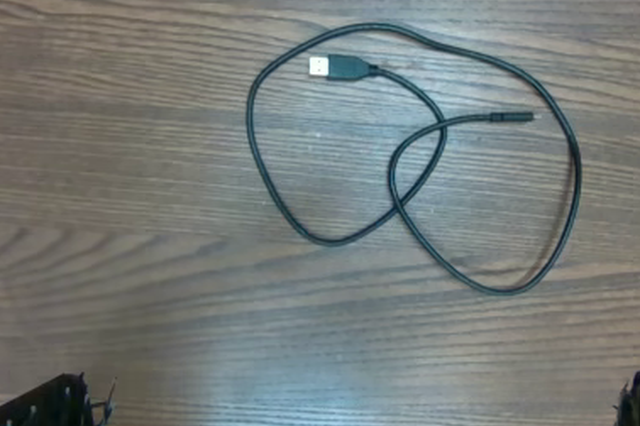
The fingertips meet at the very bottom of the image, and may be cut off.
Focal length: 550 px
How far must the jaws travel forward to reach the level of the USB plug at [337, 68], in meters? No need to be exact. 0.31 meters
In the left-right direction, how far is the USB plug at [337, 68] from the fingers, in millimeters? left: 18 millimeters
